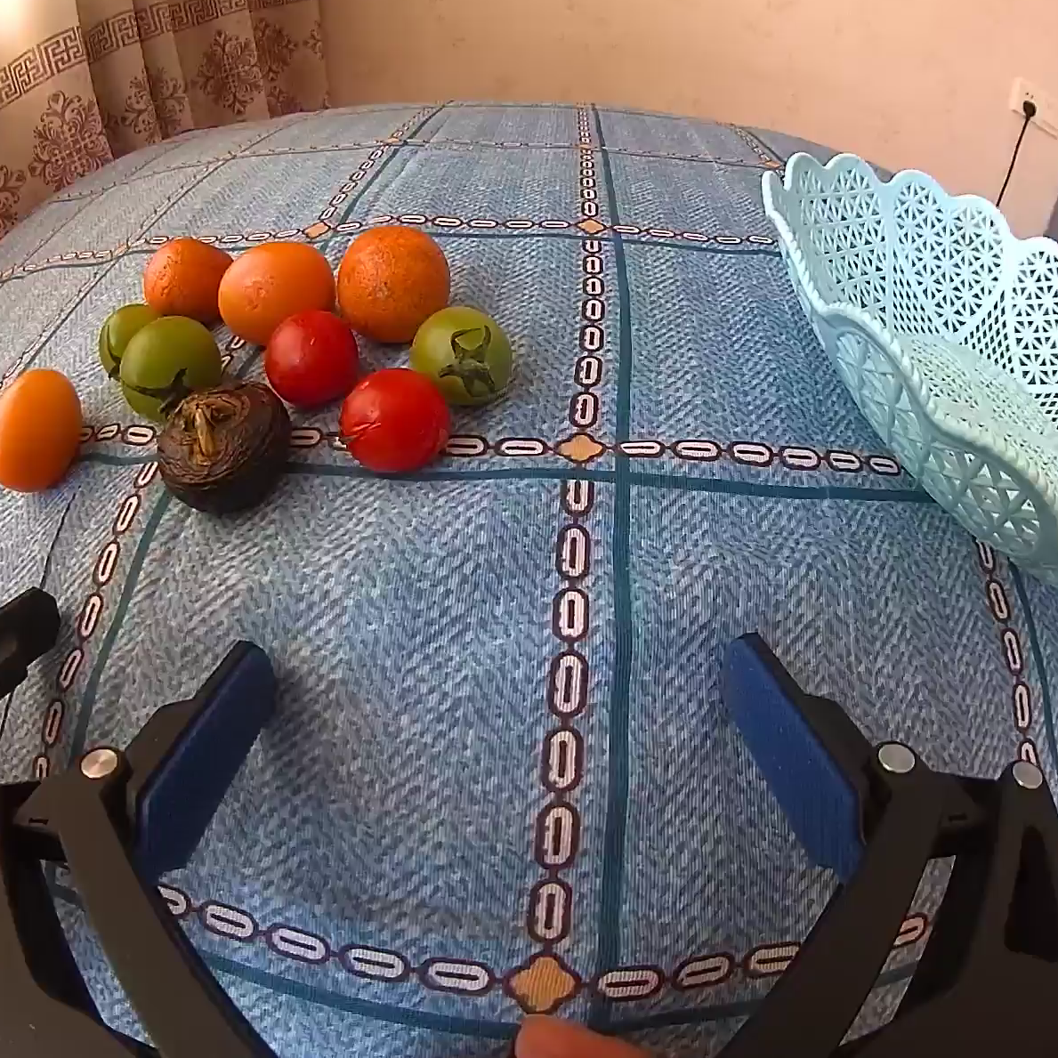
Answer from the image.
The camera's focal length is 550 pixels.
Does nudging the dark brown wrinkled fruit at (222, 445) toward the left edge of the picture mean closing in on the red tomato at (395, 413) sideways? no
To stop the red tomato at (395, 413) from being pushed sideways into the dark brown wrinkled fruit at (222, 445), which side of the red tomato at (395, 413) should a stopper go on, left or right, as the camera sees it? left
